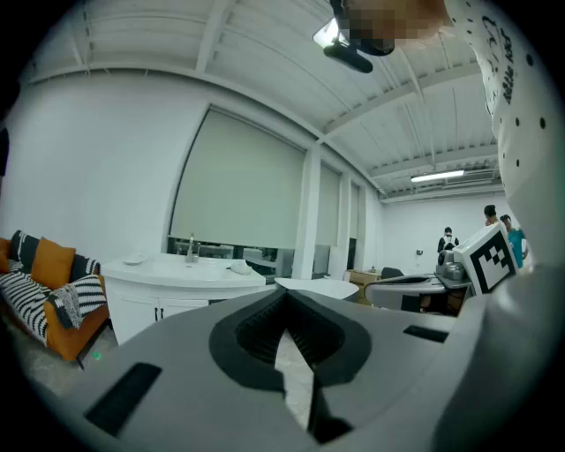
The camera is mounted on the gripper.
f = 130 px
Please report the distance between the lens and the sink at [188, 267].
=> 87.4 cm
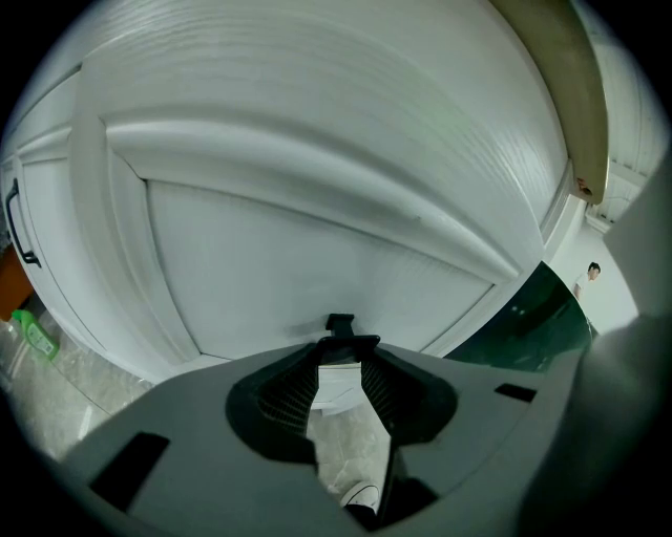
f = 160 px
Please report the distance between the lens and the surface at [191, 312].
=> 8.2 cm
